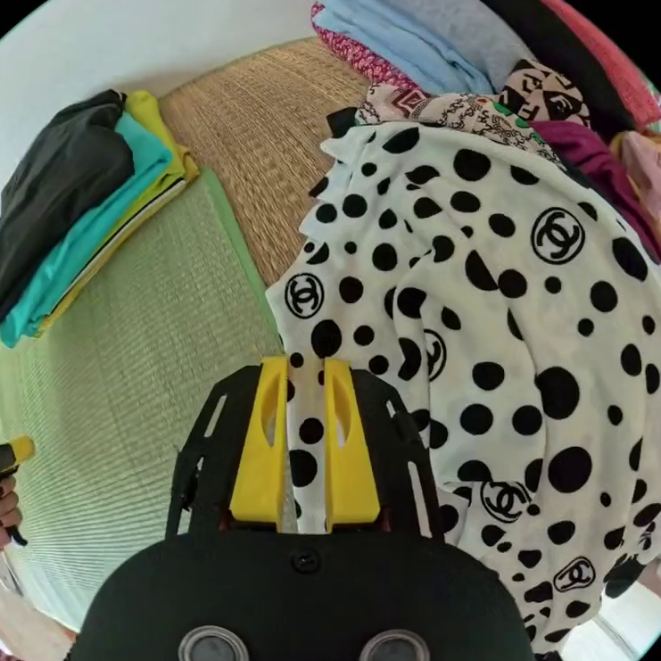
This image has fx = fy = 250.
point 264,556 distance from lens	1.5 in.
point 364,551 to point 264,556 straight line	0.9 in.
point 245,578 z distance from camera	1.3 in.
